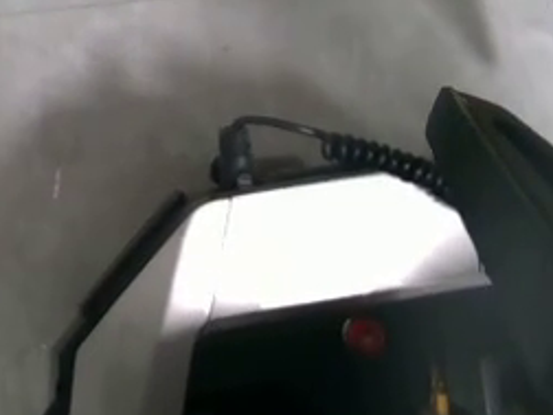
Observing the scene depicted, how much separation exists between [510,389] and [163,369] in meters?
0.30

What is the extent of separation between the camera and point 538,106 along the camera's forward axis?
901 mm

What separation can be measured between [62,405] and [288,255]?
201mm

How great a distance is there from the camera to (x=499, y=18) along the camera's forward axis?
0.88 metres

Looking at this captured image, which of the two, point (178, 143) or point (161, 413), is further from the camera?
point (178, 143)

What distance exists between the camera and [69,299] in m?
0.75

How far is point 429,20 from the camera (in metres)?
0.85

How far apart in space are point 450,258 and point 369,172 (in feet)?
0.32

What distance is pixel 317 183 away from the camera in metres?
0.54

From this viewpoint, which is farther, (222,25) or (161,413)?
(222,25)

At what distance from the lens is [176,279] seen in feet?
1.69

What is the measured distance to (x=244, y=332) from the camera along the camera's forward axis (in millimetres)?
555

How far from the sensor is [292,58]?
0.81 m

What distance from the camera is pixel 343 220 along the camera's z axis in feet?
1.83

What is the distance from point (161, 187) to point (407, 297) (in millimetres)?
298

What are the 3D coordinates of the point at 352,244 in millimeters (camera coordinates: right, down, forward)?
(53, 27, 566)

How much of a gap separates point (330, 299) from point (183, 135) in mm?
289

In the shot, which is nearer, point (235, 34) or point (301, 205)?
point (301, 205)

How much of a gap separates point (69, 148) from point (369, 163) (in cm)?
34.1

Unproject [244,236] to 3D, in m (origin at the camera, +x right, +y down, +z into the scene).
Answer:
(-0.025, 0.020, 0.533)

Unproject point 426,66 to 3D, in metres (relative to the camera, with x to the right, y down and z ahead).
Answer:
(0.165, -0.161, 0.856)
